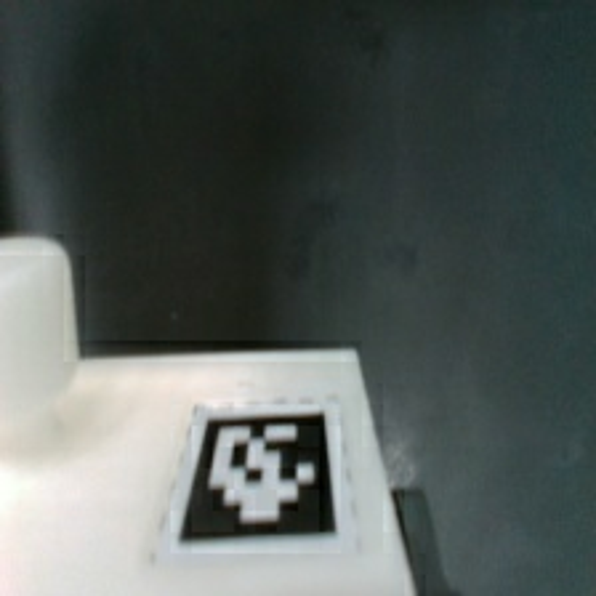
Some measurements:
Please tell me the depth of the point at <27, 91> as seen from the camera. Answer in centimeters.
12.2

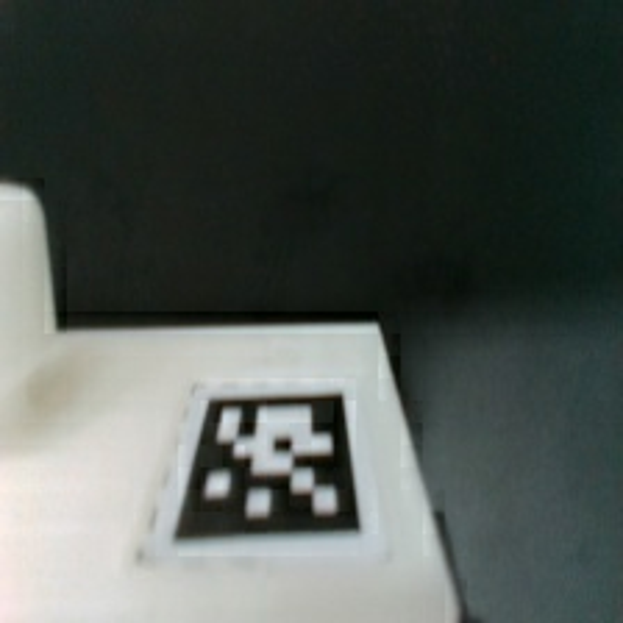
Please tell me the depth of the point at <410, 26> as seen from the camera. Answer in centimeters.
7.6

